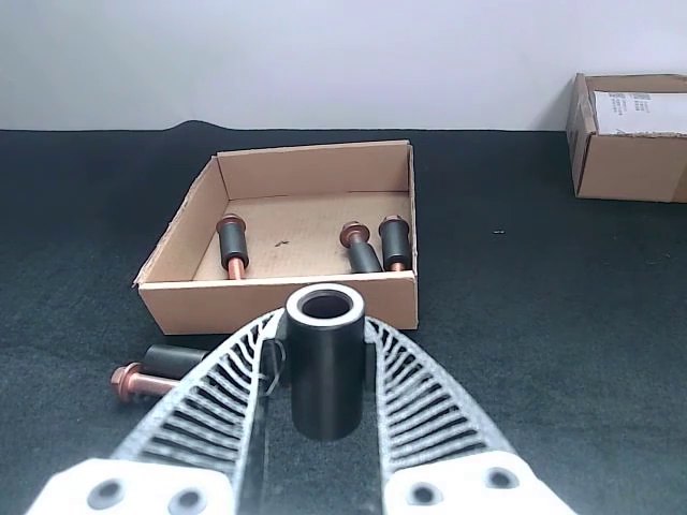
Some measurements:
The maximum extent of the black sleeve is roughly 0.041 metres.
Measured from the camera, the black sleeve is 0.117 metres away.
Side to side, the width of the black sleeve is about 0.020 metres.
